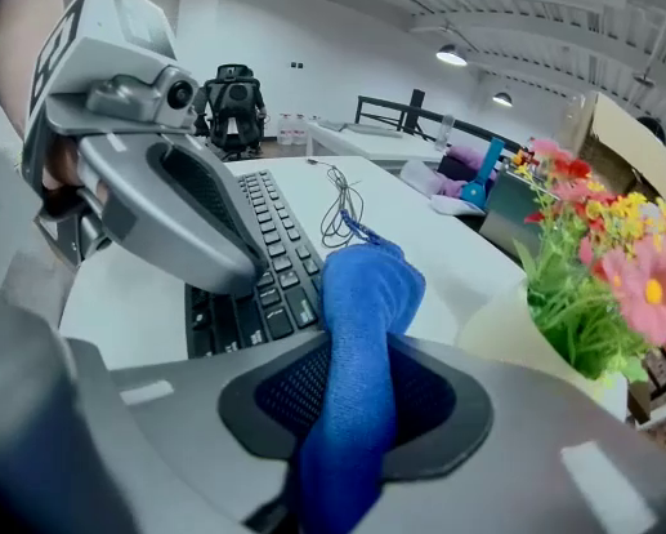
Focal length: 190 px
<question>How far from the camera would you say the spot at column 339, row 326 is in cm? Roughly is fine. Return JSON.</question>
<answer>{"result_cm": 10}</answer>
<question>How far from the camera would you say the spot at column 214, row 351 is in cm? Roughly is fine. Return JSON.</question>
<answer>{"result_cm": 12}</answer>
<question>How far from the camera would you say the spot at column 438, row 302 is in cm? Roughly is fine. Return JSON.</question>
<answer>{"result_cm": 19}</answer>
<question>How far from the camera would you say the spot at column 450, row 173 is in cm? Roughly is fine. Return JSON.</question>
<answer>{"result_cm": 43}</answer>
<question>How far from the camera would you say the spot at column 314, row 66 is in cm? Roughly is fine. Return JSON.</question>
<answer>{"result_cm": 223}</answer>
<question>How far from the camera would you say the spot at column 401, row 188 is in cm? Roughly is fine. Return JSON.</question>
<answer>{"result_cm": 38}</answer>
